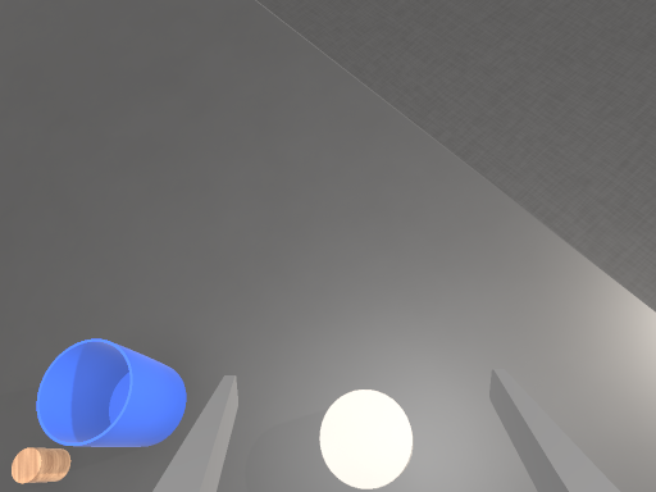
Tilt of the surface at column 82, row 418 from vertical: 1°
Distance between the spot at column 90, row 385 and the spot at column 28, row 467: 6.3 cm
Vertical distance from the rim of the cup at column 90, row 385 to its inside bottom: 6.9 cm
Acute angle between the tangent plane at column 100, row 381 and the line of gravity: 2°
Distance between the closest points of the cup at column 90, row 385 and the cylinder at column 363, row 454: 10.7 cm
